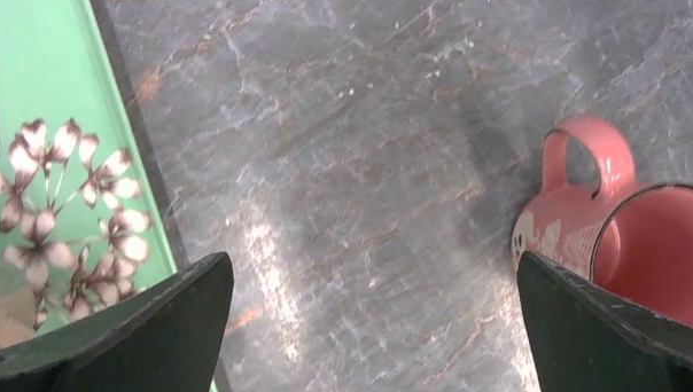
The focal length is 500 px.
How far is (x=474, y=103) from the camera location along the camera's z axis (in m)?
0.342

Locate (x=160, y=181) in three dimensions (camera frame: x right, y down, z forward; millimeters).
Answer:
(-124, -10, 341)

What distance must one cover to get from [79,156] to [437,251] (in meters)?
0.246

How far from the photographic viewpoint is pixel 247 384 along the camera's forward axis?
34.4 centimetres

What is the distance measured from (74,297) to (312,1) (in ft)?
0.828

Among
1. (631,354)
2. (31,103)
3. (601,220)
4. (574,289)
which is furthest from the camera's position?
(31,103)

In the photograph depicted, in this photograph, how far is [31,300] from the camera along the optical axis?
33.0 cm

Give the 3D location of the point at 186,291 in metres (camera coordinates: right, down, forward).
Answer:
(-0.036, 0.022, 0.115)

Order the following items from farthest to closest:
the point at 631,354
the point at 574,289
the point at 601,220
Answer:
the point at 601,220 > the point at 574,289 > the point at 631,354

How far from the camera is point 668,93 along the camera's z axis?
1.125 ft

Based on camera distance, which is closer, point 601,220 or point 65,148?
point 601,220

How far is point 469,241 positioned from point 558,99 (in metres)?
0.119

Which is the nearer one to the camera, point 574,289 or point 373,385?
point 574,289

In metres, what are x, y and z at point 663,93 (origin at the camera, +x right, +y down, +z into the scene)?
(0.230, -0.075, 0.343)

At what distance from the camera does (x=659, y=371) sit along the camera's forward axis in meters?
0.071

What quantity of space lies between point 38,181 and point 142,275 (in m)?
0.090

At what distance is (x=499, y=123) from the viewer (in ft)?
1.123

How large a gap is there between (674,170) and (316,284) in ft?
0.891

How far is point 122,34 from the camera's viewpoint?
33.8 centimetres

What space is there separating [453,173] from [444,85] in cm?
6.1

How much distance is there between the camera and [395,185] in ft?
1.123

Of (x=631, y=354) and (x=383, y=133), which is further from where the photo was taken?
(x=383, y=133)

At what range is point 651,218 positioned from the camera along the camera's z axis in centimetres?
27.9
